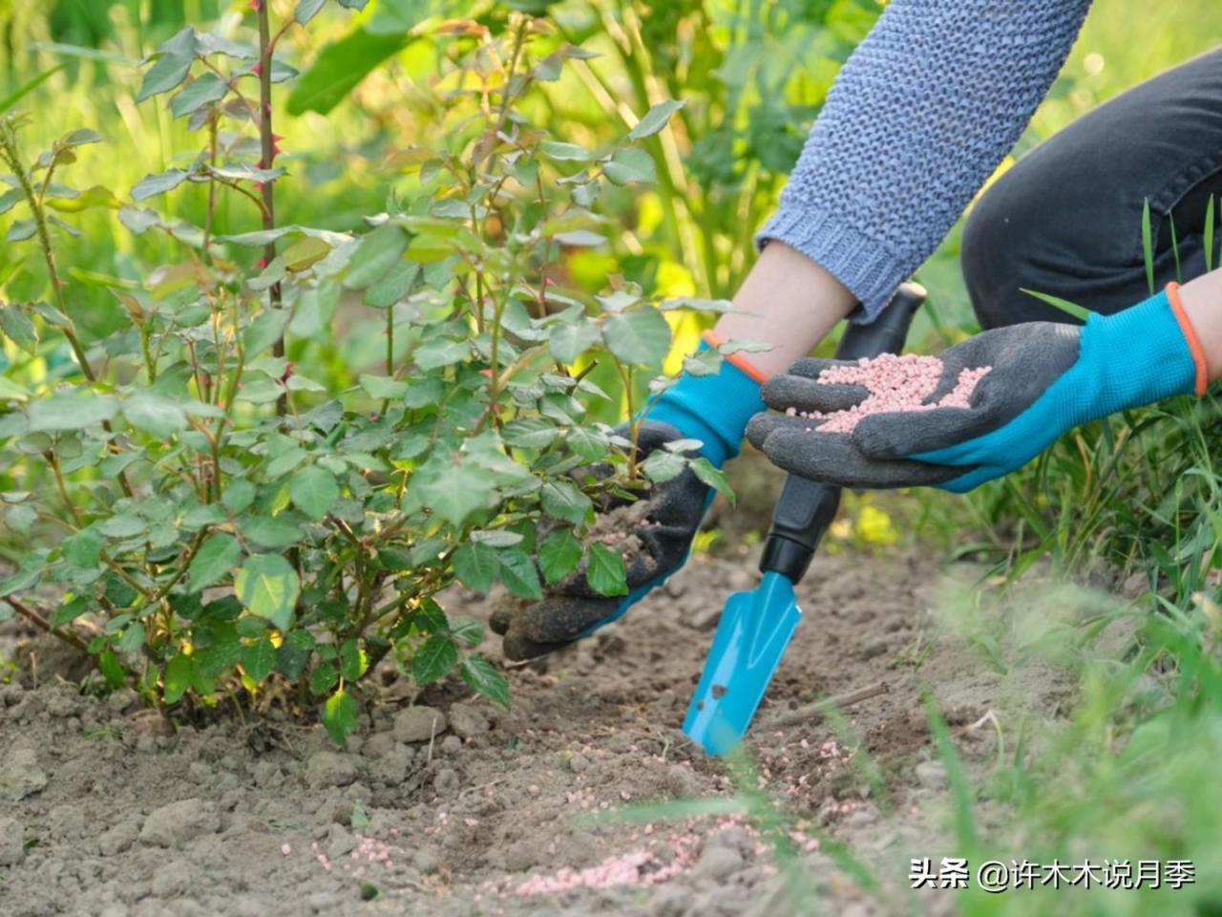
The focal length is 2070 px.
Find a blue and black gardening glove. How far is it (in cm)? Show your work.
Pixel: (996, 405)
Edge pixels: (765, 453), (1198, 346)
Span in the image = √((1198 − 765)² + (453 − 346)²) = 446 px
Physical span ≈ 22.5 cm
Depth = focal length × physical span / span in the image = 2070 × 22.5 / 446 = 104.4 cm
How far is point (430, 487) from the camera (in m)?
0.90
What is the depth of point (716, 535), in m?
1.46
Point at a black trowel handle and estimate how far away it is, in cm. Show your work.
Pixel: (824, 499)
Edge pixels: (777, 572), (904, 284)
Span in the image = √((904 − 777)² + (572 − 284)²) = 315 px
Physical span ≈ 17.7 cm
Depth = focal length × physical span / span in the image = 2070 × 17.7 / 315 = 116.3 cm
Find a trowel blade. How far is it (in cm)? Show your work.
Pixel: (742, 663)
Edge pixels: (704, 749), (781, 573)
Span in the image = √((781 − 704)² + (749 − 573)²) = 192 px
Physical span ≈ 10.6 cm
Depth = focal length × physical span / span in the image = 2070 × 10.6 / 192 = 114.3 cm
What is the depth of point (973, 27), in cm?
112.1
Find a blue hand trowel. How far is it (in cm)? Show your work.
Pixel: (782, 570)
Edge pixels: (705, 750), (907, 284)
Span in the image = √((907 − 705)² + (750 − 284)²) = 508 px
Physical span ≈ 28.3 cm
Depth = focal length × physical span / span in the image = 2070 × 28.3 / 508 = 115.3 cm
